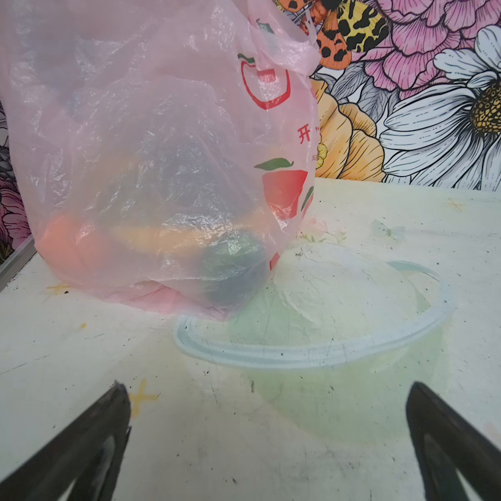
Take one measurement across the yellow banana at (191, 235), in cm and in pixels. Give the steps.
Physical size ≈ 12.1 cm
Endpoints: (125, 244), (271, 225)
Apparent size = √((271 - 125)² + (244 - 225)²) = 147 px
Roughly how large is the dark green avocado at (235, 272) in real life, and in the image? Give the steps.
Physical size ≈ 6.5 cm
Endpoints: (227, 232), (242, 304)
Apparent size = √((242 - 227)² + (304 - 232)²) = 74 px
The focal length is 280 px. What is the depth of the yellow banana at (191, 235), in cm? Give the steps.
Distance from the camera = focal length · physical size / apparent size = 280 · 12.1 / 147 = 23.0 cm
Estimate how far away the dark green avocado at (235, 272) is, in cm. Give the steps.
Distance from the camera = focal length · physical size / apparent size = 280 · 6.5 / 74 = 24.6 cm
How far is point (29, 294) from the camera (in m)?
0.253
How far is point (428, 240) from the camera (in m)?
0.358
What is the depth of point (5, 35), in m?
0.205
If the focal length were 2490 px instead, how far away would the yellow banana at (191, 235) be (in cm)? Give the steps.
Distance from the camera = focal length · physical size / apparent size = 2490 · 12.1 / 147 = 205.0 cm
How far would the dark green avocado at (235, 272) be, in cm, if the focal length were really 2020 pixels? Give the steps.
Distance from the camera = focal length · physical size / apparent size = 2020 · 6.5 / 74 = 177.4 cm
